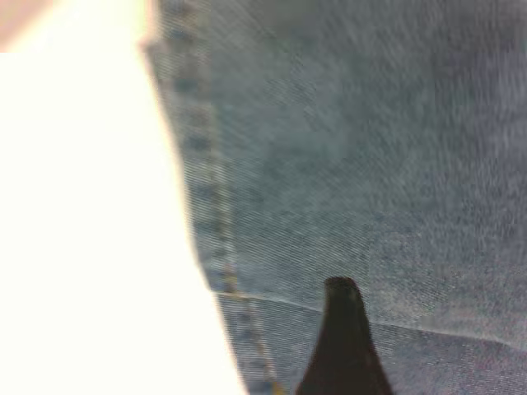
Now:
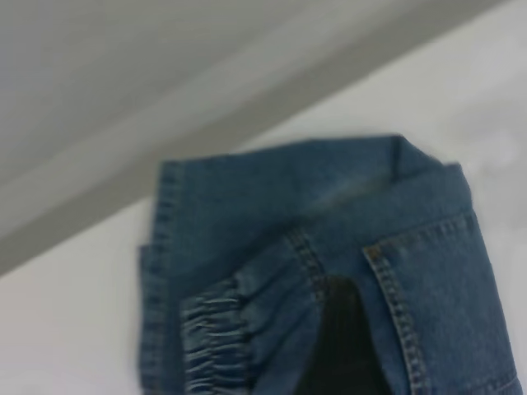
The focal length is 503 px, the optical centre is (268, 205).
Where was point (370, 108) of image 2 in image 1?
out of view
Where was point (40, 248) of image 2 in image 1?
out of view
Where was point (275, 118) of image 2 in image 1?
out of view
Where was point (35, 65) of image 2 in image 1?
out of view
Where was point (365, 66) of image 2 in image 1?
out of view
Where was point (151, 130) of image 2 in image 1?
out of view
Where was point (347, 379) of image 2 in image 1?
on the gripper
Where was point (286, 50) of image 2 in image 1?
out of view
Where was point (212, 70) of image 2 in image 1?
out of view
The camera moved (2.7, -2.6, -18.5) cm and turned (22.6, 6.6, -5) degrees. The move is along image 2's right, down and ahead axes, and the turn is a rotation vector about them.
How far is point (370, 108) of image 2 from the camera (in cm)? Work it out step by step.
Same point in image 1: out of view, so can't triangulate
Depth: about 42.5 cm
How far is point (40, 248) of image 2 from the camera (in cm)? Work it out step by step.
Same point in image 1: out of view, so can't triangulate
Depth: about 41.1 cm
